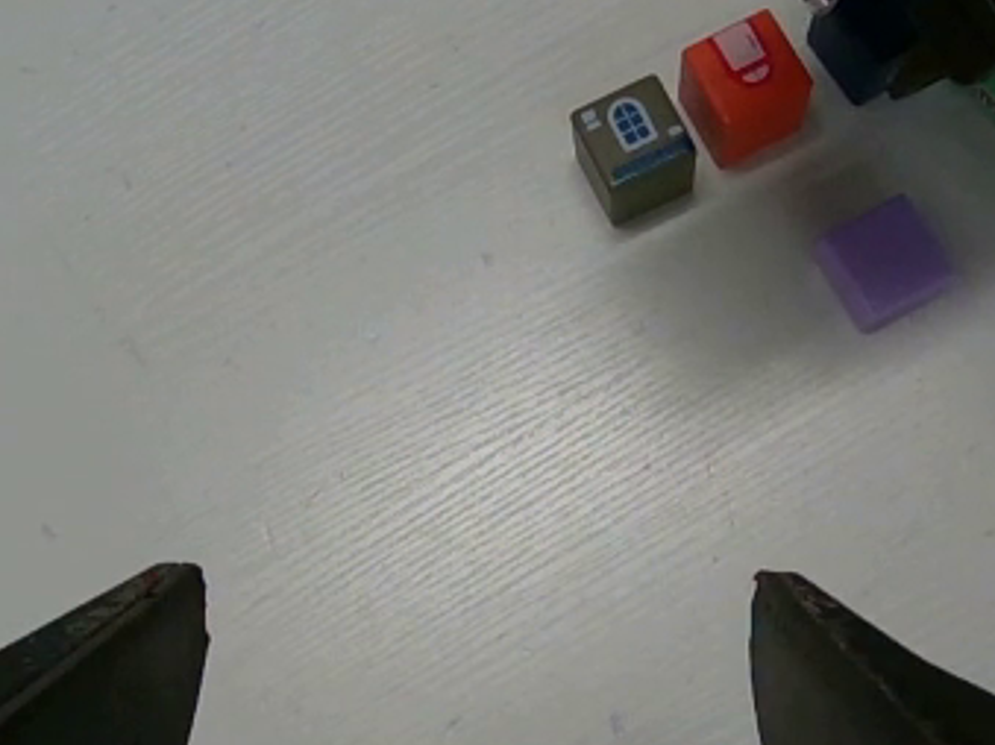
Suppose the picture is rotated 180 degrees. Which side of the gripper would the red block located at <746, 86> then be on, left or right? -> left
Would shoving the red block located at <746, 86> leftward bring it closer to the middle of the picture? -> yes
